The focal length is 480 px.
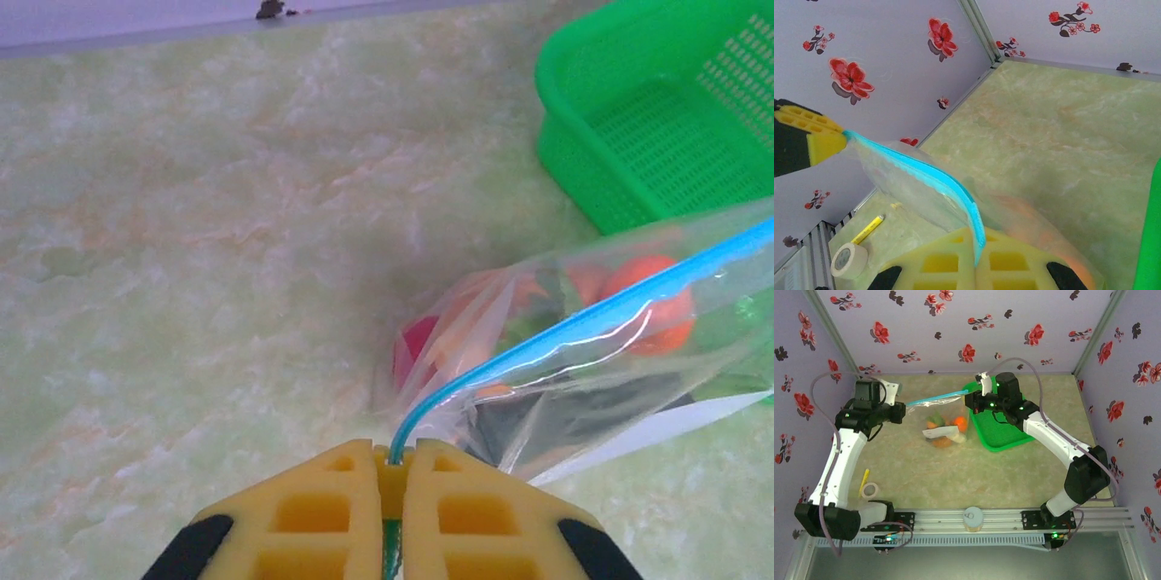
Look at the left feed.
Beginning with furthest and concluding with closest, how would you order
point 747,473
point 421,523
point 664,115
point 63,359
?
point 664,115, point 747,473, point 63,359, point 421,523

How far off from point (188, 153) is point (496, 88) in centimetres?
30.2

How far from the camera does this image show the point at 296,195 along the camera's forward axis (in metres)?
0.410

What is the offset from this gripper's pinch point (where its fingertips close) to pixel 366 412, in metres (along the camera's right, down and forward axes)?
(-0.017, 0.062, 0.259)

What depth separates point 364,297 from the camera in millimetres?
385

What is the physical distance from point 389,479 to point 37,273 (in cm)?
39.4

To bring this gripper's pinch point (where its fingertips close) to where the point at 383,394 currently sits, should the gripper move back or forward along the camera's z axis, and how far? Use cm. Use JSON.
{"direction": "forward", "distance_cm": 26.5}

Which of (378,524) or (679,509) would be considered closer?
(378,524)

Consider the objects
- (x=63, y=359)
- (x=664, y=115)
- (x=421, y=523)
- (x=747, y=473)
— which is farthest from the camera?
(x=664, y=115)

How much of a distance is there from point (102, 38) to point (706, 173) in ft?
1.976

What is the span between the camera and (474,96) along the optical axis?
468 millimetres

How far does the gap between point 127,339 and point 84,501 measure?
11.3 cm

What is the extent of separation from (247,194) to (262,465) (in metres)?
0.221

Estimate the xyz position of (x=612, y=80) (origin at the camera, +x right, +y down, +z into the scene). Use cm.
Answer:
(21.9, -20.3, 45.7)

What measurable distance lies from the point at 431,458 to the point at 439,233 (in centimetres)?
34.0

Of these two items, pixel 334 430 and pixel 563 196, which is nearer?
pixel 334 430

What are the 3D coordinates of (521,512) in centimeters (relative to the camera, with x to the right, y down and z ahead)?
(1.9, 3.1, 6.5)

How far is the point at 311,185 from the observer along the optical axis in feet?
1.362

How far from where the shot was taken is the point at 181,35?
0.468 meters

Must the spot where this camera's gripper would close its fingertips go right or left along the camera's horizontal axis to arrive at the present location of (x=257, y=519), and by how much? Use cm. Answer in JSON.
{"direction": "left", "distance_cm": 1.9}

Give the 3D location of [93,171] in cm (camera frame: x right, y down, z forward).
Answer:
(-24.8, -10.0, 39.8)

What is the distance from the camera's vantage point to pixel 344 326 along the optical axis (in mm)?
375

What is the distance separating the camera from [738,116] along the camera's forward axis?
0.467 metres

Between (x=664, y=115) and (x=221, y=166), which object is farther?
(x=664, y=115)

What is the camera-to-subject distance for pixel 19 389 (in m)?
0.334

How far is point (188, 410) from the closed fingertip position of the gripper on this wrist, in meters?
0.292

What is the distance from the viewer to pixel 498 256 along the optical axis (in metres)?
0.410
